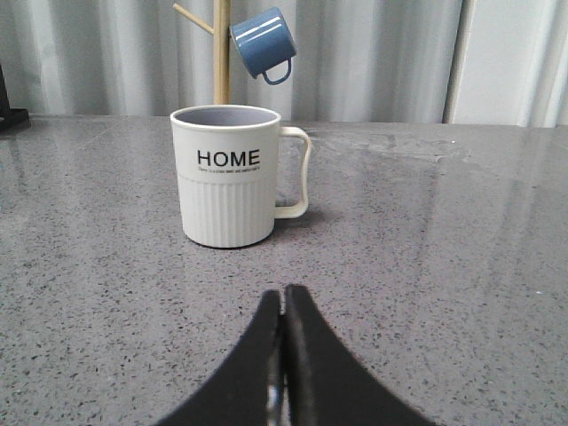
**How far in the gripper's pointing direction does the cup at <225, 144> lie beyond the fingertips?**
Estimated 18.8 centimetres.

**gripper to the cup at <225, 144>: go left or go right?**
Going by the photo, left.

